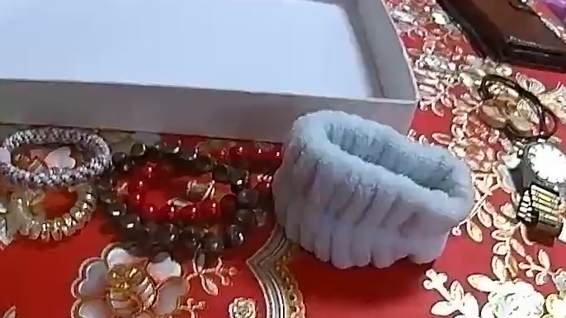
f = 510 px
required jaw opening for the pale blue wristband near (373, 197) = 73 mm
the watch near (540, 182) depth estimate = 248 mm
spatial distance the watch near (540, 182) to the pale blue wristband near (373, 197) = 128 mm
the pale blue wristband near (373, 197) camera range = 185 mm
